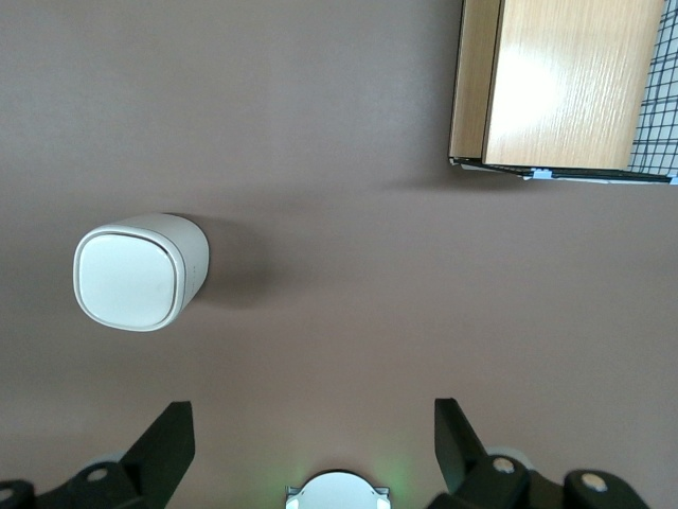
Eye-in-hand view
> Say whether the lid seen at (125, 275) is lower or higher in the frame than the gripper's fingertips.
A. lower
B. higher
B
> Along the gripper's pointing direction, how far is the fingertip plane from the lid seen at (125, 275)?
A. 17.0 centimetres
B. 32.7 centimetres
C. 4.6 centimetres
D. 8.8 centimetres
B
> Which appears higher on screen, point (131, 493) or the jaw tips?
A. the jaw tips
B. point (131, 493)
A
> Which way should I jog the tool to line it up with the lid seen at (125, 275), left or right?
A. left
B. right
A
